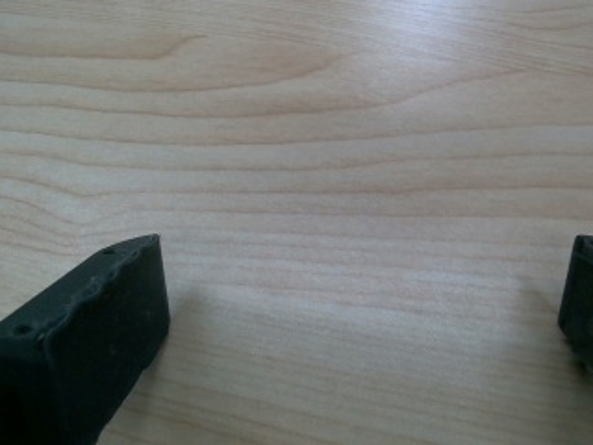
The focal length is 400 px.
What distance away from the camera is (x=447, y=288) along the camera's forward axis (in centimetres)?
9.9

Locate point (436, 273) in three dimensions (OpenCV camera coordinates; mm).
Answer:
(36, 13, 100)

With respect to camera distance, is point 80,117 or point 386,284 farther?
point 80,117

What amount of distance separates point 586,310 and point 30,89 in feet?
0.544

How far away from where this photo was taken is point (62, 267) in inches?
4.23

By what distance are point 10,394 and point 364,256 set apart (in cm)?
7.4

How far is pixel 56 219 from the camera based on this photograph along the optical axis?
0.114m

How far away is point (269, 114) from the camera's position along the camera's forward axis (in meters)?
0.125

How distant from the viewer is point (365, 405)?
89mm

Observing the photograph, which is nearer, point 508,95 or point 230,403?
point 230,403

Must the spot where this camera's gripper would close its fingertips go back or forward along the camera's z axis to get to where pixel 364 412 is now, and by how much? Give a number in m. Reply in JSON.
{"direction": "back", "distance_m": 0.023}

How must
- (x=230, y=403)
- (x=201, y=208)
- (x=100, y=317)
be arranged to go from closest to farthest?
1. (x=100, y=317)
2. (x=230, y=403)
3. (x=201, y=208)

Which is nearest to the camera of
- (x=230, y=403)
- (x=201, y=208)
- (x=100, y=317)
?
(x=100, y=317)

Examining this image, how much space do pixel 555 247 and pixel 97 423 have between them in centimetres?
11.0

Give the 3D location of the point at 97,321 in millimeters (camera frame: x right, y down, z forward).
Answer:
(-32, 16, 67)

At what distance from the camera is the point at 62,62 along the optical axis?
14.0cm

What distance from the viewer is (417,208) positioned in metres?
0.108

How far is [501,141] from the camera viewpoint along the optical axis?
4.57 inches

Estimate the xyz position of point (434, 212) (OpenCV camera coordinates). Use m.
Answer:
(0.038, -0.003, 0.108)

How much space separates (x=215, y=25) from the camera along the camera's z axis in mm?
144

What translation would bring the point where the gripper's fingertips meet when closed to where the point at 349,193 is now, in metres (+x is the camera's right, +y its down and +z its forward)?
(-0.003, -0.017, 0.000)

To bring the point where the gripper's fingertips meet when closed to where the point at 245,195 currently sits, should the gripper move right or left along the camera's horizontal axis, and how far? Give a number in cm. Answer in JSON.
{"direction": "left", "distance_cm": 3.2}

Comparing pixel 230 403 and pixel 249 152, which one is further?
pixel 249 152

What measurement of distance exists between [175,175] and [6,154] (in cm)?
5.2

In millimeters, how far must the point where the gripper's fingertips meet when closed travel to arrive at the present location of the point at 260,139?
45

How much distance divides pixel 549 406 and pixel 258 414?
66mm
